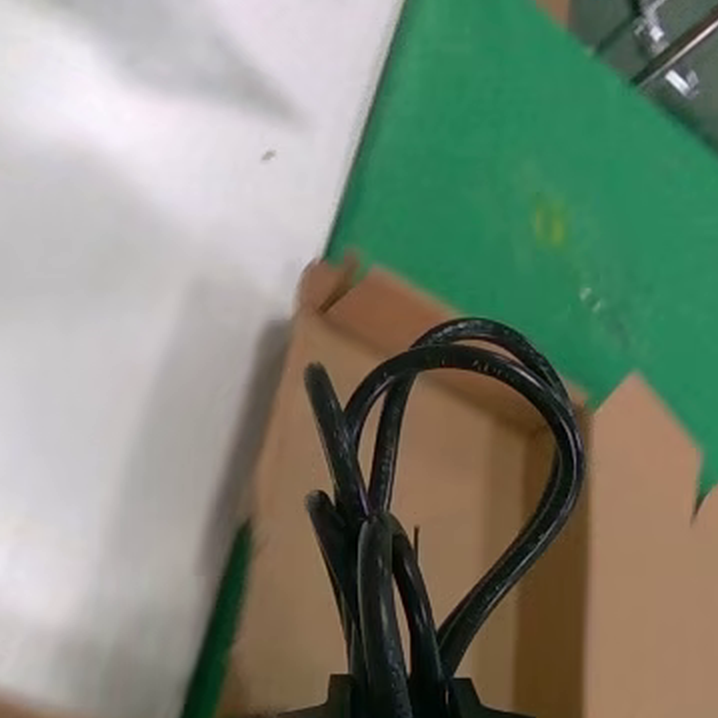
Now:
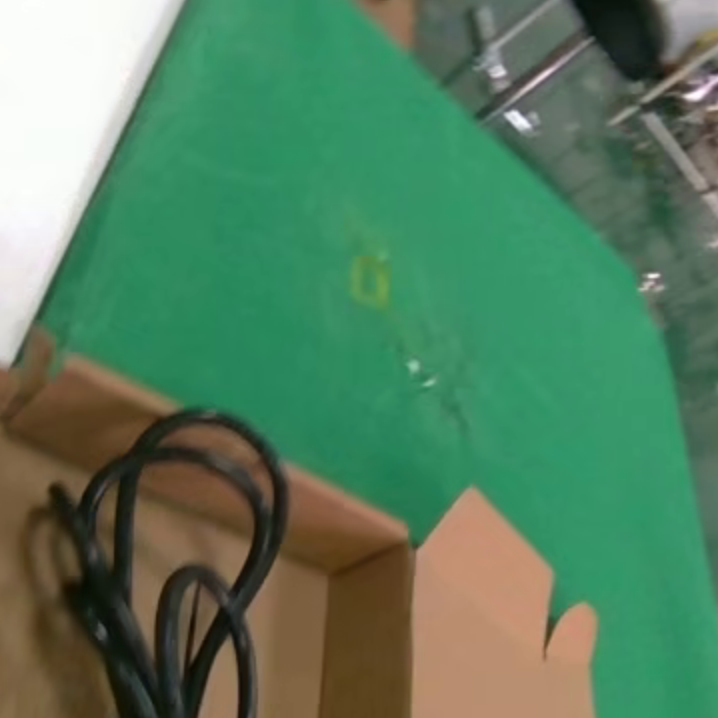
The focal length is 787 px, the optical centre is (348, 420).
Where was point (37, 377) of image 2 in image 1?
[343, 282]
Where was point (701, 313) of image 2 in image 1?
out of view
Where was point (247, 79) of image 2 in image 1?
[450, 72]
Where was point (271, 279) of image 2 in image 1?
[475, 224]
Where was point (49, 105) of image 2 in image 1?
[321, 104]
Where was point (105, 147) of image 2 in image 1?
[358, 131]
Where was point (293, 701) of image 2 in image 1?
[504, 514]
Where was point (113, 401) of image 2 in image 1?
[395, 294]
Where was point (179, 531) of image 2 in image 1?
[425, 392]
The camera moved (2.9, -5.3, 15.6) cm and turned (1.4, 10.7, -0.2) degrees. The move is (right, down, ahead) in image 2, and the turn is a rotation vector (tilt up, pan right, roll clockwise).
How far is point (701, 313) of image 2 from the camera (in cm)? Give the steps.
Same point in image 1: out of view, so can't triangulate
Depth by eye: about 396.6 cm
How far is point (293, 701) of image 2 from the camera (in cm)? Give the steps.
Same point in image 1: (504, 514)
Lens distortion: small
Corrected for the turn = (504, 514) rotated by (-1.4, -10.7, 0.2) degrees = (355, 532)
Disparity in y = 532 - 701 = -169 px
Pixels from centre = 532 - 420 = 112 px
Depth = (focal length * move down - pixels from centre * move ahead) / disparity = (787 * (-5.3) - 112 * 15.6) / (-169) = (-4171.1 - 1747.2) / (-169) = -5918.3 / (-169) = 35.0 cm
